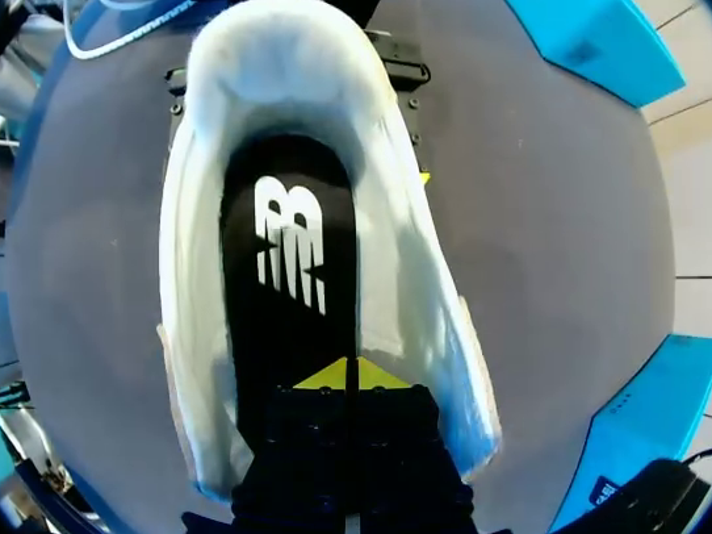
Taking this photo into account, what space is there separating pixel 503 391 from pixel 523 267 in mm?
94

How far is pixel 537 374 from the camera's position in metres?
0.179

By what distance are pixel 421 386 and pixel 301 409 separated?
0.042 m

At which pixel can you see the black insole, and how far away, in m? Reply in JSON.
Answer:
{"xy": [289, 265], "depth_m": 0.114}

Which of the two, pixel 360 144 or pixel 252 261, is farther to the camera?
pixel 252 261

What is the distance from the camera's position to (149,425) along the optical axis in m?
0.138

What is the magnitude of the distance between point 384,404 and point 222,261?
0.084 m

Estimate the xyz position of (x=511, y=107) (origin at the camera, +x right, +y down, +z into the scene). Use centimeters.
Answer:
(13.2, -13.3, 17.7)

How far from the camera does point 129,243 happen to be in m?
0.139

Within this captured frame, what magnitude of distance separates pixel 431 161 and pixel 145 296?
20.8 cm

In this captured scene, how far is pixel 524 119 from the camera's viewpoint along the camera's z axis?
17.9 centimetres

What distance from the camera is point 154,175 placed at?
0.142 meters

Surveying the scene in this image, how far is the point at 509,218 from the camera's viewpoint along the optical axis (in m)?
0.174

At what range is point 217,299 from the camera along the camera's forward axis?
0.333 ft

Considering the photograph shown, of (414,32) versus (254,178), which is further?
(414,32)

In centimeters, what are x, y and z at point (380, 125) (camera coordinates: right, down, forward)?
(0.7, -3.9, 7.0)

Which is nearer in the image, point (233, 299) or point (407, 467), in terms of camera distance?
point (407, 467)

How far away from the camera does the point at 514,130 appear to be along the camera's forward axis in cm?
17.7
